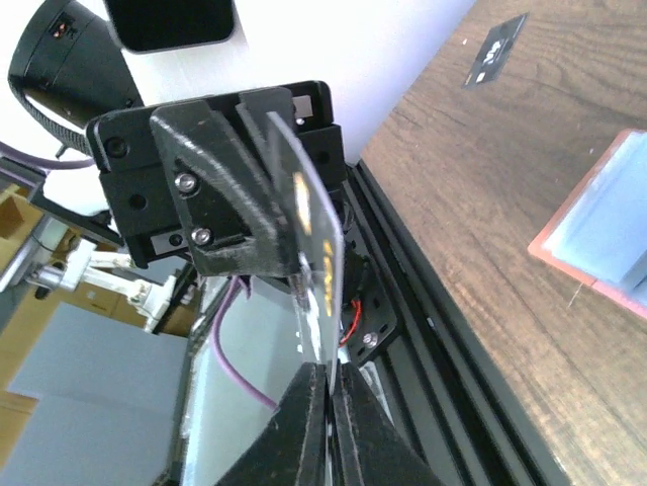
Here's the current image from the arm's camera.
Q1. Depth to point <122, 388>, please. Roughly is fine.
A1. 128in

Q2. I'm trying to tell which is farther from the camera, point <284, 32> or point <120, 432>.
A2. point <120, 432>

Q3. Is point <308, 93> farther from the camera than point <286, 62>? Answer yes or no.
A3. no

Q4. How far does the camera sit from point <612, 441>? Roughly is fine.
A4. 8in

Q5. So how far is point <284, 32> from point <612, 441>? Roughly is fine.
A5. 24in

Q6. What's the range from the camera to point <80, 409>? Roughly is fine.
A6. 119in

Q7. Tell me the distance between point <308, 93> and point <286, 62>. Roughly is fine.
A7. 19in

